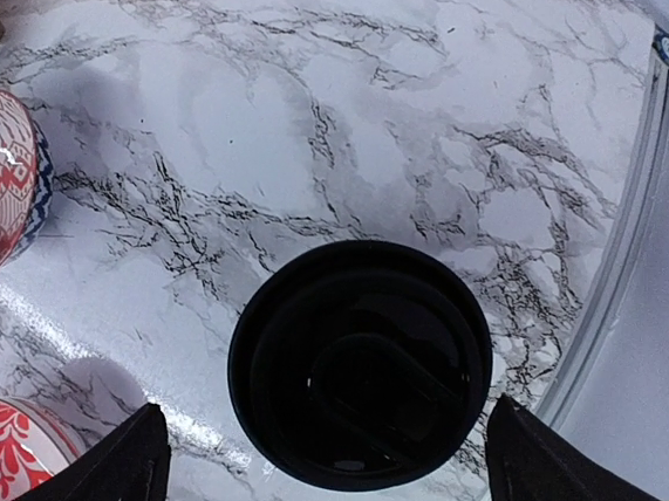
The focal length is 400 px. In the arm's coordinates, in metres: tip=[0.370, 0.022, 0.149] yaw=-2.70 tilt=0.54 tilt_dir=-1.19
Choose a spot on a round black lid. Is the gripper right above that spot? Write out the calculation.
Round black lid: pixel (359, 365)
Where the gripper would land: (326, 406)
Offset right in the image ~ 0.010 m
Offset up in the image ~ 0.012 m
Image right, in the arm's axes = (cos(yaw), sin(yaw)) = (cos(-2.70), sin(-2.70)) = (-0.904, -0.427)
Image up, in the arm's axes = (-sin(yaw), cos(yaw)) = (0.427, -0.904)
Move = offset right * image right + offset up * image up = 0.010 * (-0.904, -0.427) + 0.012 * (0.427, -0.904) = (-0.004, -0.015) m
Goal = tip + move = (0.370, 0.022) + (-0.004, -0.015) = (0.366, 0.007) m
Distance to move = sqrt((-0.004)**2 + (-0.015)**2) = 0.016 m
Lined up (within 0.02 m)? 0.016 < 0.02, so yes
